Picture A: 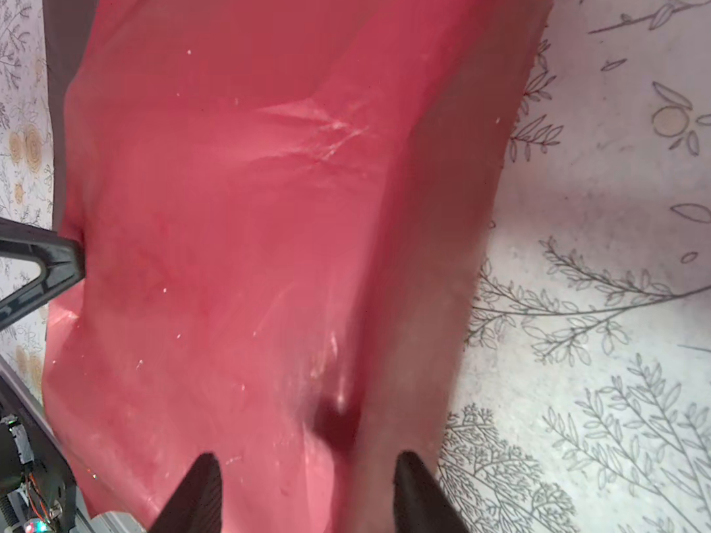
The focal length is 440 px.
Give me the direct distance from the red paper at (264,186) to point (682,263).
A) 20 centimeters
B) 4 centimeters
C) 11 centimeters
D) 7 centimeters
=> C
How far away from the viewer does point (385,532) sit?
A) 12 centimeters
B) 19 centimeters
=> A
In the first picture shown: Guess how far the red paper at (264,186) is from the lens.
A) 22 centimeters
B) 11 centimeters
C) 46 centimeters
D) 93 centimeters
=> B
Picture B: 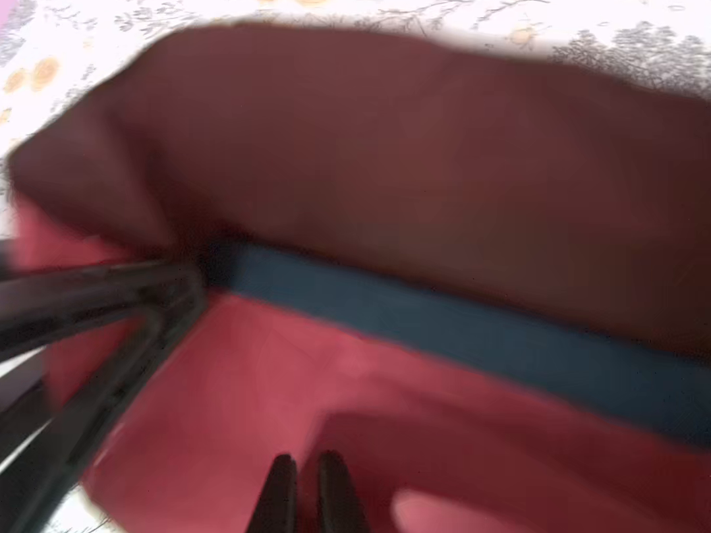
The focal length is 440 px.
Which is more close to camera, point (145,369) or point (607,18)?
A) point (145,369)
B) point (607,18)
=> A
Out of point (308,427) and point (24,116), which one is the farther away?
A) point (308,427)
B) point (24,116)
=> B
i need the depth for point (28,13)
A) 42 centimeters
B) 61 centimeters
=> A
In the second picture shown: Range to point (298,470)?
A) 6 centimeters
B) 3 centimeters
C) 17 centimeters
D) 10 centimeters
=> D
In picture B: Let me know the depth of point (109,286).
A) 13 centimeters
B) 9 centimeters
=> B
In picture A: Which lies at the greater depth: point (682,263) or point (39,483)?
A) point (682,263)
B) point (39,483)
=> B
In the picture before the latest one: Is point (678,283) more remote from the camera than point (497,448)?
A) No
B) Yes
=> A
